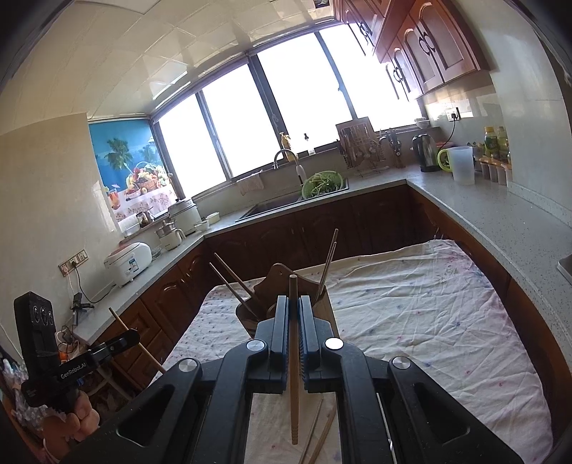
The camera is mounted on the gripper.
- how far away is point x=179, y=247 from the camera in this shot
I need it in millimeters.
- 1462 millimeters
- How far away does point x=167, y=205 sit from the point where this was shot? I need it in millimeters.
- 2054 millimeters
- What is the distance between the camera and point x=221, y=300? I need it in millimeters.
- 677 millimeters
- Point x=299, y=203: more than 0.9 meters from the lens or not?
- Yes
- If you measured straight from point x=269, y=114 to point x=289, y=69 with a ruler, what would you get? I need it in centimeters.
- 49.2 centimeters
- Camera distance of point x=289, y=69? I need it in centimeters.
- 151.3 centimeters
